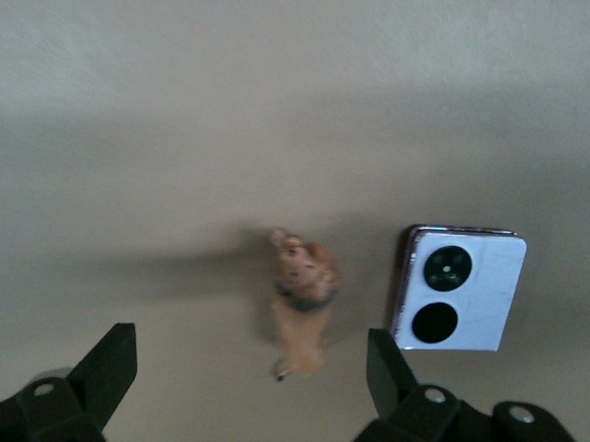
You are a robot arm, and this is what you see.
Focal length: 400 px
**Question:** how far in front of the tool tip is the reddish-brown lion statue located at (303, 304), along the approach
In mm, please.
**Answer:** Close to 29 millimeters.

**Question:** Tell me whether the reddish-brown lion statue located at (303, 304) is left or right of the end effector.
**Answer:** Pretty sure it's right.

